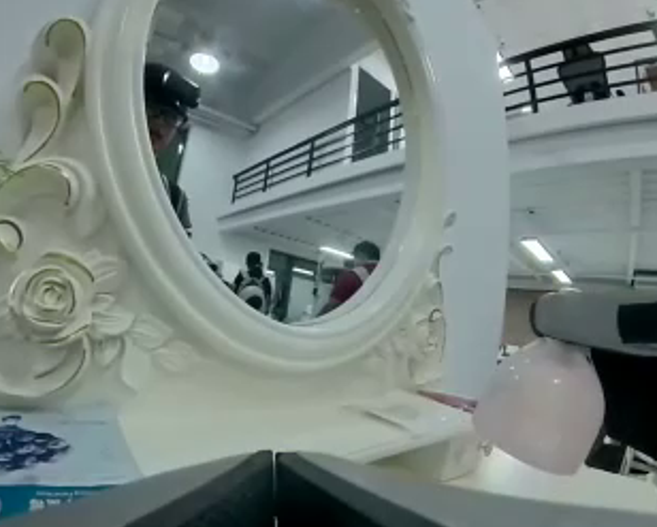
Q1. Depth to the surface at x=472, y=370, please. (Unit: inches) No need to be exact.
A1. 29 in

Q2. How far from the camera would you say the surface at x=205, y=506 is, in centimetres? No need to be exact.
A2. 6 cm

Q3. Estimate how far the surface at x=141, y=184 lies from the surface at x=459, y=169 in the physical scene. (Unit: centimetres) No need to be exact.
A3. 62 cm

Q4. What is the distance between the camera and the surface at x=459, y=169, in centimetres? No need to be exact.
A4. 66 cm

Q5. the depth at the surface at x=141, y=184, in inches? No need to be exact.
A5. 9 in

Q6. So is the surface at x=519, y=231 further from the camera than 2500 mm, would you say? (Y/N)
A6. Y

